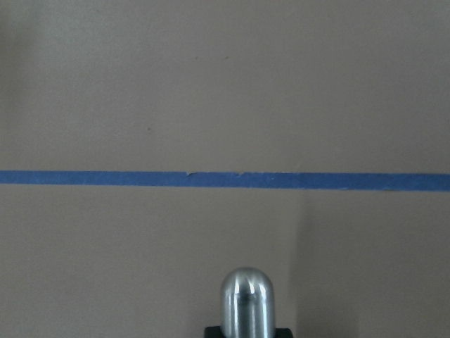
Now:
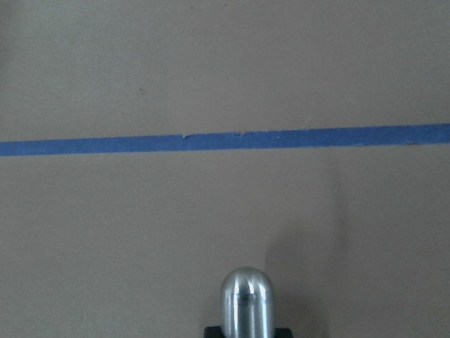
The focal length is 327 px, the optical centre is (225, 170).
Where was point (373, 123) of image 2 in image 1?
[356, 170]
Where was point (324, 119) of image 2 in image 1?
[313, 164]
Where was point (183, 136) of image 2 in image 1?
[187, 173]
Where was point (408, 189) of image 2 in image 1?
[386, 230]
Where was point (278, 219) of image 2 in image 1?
[271, 252]
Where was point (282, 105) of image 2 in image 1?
[276, 150]
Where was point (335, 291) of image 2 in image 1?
[321, 320]
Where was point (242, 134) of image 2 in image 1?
[240, 174]
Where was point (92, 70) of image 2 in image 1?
[104, 108]
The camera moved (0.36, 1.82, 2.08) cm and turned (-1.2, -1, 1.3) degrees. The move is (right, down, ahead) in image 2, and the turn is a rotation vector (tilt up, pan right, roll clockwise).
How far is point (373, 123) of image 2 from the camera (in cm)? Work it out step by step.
Same point in image 1: (356, 170)
Lens distortion: small
With the camera's turn undone = (356, 170) rotated by (1.2, 1, -1.3) degrees = (363, 160)
Disparity in y = 160 - 123 = 37 px
Pixels from centre = 160 - 170 = -10 px
Depth = (focal length × move down - pixels from centre × move ahead) / disparity = (327 × 1.82 - (-10) × 2.08) / 37 = (595.14 - (-20.8)) / 37 = 615.94 / 37 = 16.6 cm
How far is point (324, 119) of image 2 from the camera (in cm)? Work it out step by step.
Same point in image 1: (313, 164)
Lens distortion: small
With the camera's turn undone = (313, 164) rotated by (1.2, 1, -1.3) degrees = (319, 155)
Disparity in y = 155 - 119 = 36 px
Pixels from centre = 155 - 170 = -15 px
Depth = (focal length × move down - pixels from centre × move ahead) / disparity = (327 × 1.82 - (-15) × 2.08) / 36 = (595.14 - (-31.2)) / 36 = 626.34 / 36 = 17.4 cm
